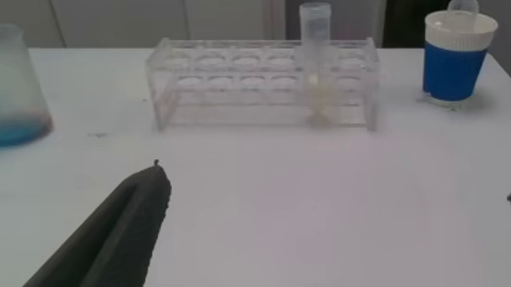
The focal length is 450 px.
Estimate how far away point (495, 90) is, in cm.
55.9
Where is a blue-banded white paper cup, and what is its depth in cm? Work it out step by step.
Location: (461, 29)
Endpoints: (458, 102), (462, 11)
Size in the image = sqrt((462 - 458)^2 + (102 - 11)^2) = 91 px
Physical size: about 9.9 cm
Distance from the camera = focal length * physical size / size in the image = 450 * 9.9 / 91 = 49.0 cm
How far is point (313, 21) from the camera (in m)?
0.456
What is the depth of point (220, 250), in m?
0.349
